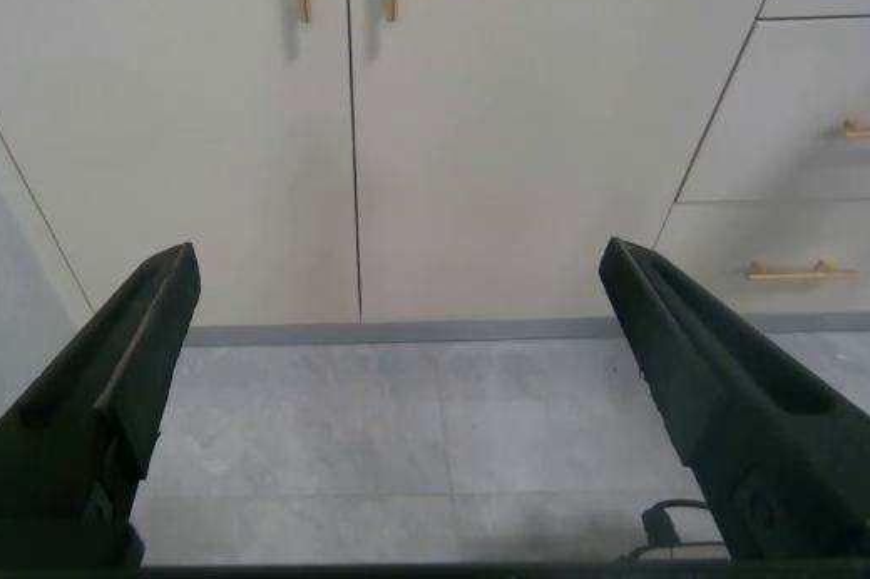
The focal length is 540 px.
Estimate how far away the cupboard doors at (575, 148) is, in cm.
67.1
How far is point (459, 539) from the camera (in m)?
0.746
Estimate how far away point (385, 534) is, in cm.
75.3
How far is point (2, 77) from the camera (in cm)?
59.9
